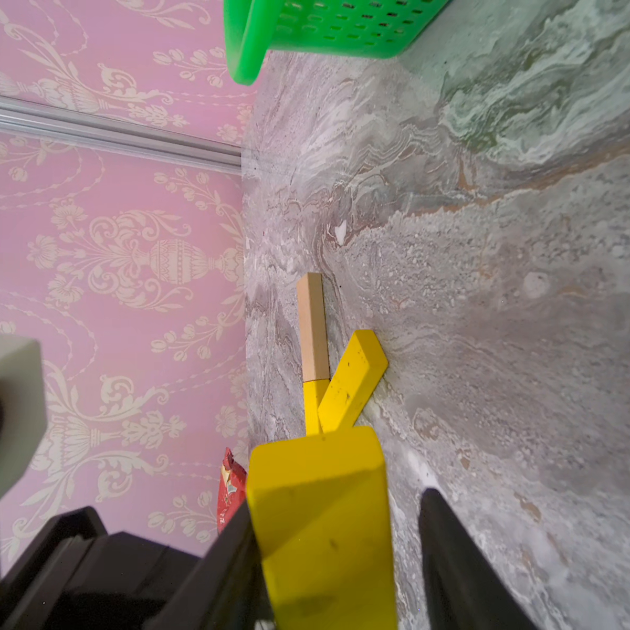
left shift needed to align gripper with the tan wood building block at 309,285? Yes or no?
yes

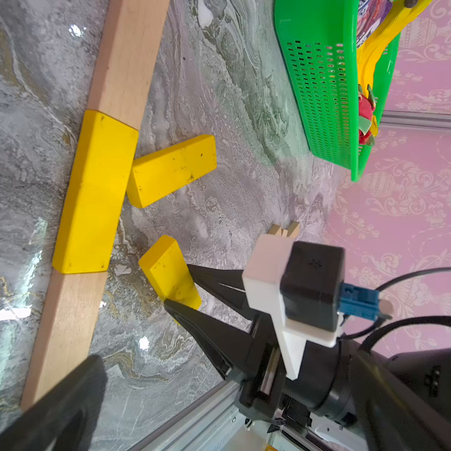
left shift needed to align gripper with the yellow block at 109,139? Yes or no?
yes

